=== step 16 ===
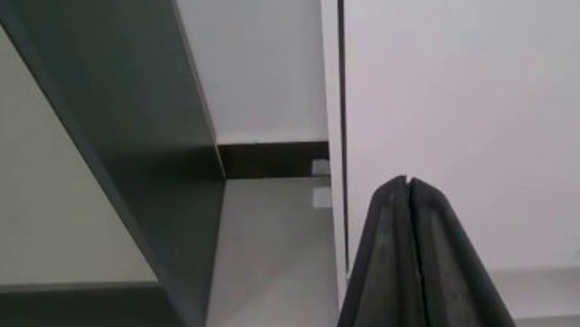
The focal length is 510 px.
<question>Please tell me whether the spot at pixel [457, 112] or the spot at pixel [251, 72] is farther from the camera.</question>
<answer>spot at pixel [251, 72]</answer>
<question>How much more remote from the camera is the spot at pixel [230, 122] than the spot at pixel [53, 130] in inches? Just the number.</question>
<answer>13.3</answer>
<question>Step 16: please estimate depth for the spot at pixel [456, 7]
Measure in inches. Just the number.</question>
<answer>11.8</answer>
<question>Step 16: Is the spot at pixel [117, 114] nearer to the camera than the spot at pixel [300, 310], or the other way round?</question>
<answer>spot at pixel [117, 114]</answer>
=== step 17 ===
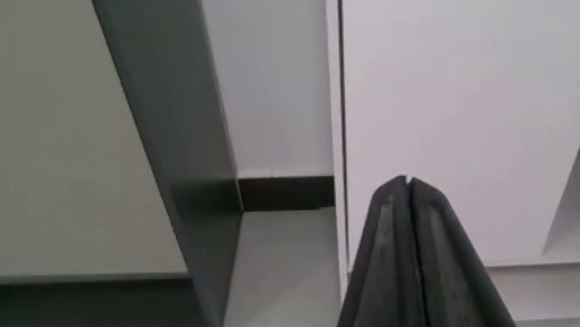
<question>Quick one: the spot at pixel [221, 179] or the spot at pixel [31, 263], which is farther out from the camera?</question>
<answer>spot at pixel [221, 179]</answer>
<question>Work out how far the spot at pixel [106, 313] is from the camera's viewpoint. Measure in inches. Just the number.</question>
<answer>29.0</answer>
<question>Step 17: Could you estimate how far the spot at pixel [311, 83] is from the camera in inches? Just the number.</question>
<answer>30.1</answer>
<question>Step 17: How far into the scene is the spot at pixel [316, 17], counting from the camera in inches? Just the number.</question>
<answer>27.8</answer>
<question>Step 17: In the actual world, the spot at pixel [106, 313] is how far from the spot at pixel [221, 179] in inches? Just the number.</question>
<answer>9.6</answer>
